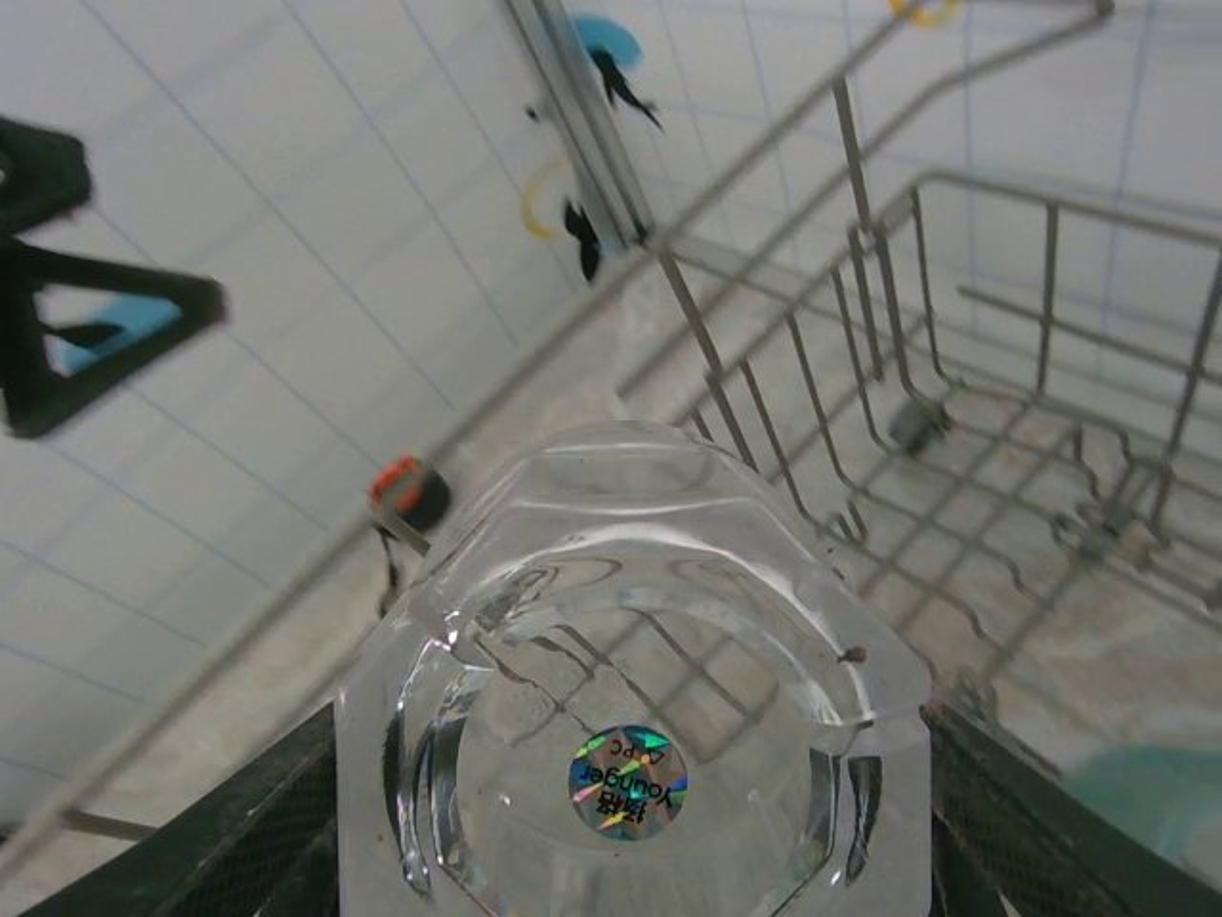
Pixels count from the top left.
> Depth reading at the foil sticker at (631, 772)? Round it.
9cm.
